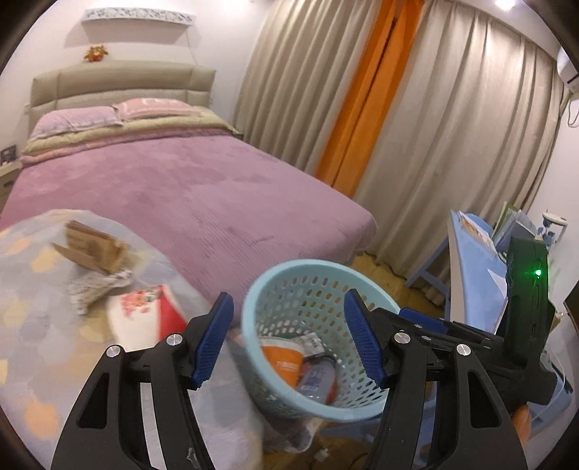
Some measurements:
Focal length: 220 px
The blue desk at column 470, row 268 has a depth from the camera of 551 millimeters.
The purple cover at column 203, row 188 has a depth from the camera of 820 millimeters.
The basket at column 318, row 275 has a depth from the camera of 390 millimeters.
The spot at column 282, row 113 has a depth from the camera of 1939 millimeters.
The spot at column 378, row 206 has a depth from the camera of 1669 millimeters.
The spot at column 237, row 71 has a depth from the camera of 2003 millimeters.
